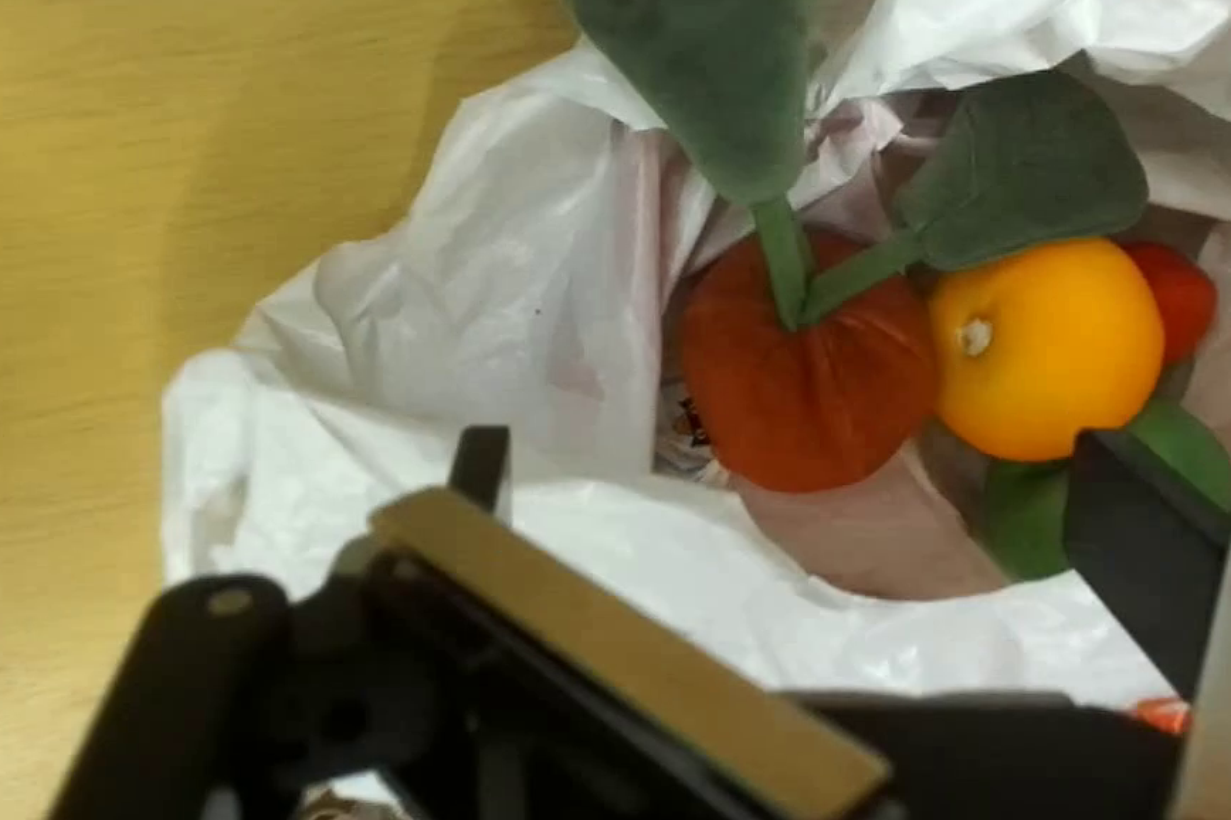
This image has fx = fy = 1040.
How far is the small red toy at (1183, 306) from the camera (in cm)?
35.0
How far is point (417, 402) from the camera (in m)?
0.360
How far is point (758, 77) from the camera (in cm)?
28.0
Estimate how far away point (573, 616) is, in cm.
9.6
